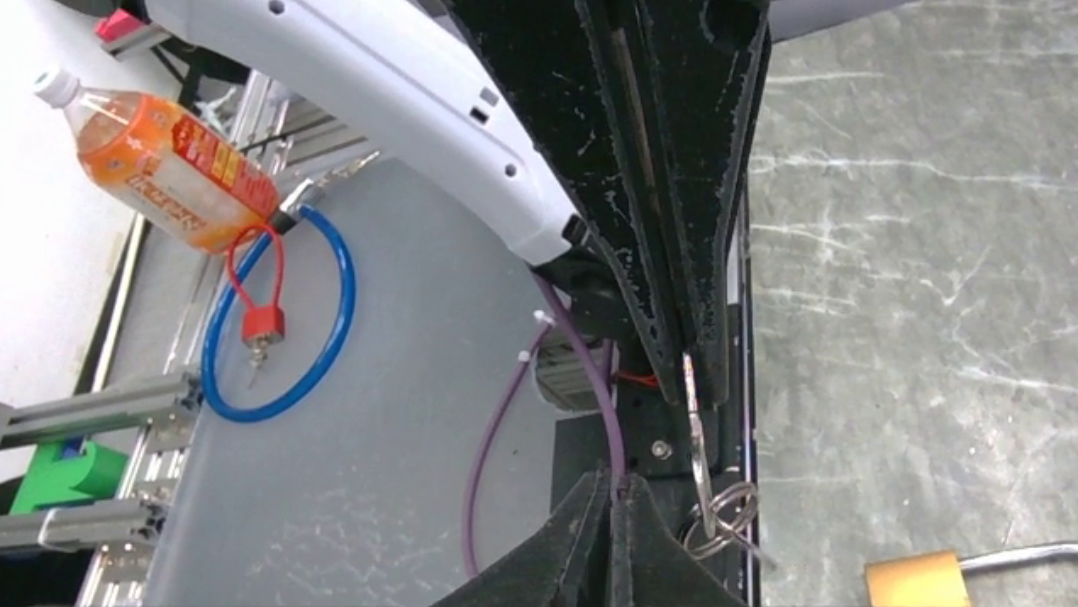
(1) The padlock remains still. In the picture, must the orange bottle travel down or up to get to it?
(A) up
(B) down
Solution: B
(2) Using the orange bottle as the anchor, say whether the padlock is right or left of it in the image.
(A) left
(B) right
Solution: B
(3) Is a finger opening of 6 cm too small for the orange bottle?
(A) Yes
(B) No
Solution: A
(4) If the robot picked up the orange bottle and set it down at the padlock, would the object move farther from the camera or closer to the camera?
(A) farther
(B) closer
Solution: B
